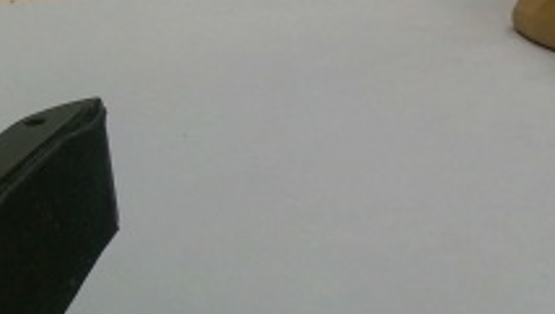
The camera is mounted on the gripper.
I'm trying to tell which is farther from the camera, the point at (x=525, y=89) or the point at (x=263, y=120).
My answer is the point at (x=525, y=89).
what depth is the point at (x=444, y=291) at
The depth is 207 mm.
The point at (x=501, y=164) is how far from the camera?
That's 277 mm.
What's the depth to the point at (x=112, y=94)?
Approximately 292 mm.
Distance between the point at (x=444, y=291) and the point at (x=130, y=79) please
About 194 mm apart.
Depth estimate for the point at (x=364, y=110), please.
Approximately 305 mm.
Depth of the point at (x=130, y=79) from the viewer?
Somewhere near 306 mm.
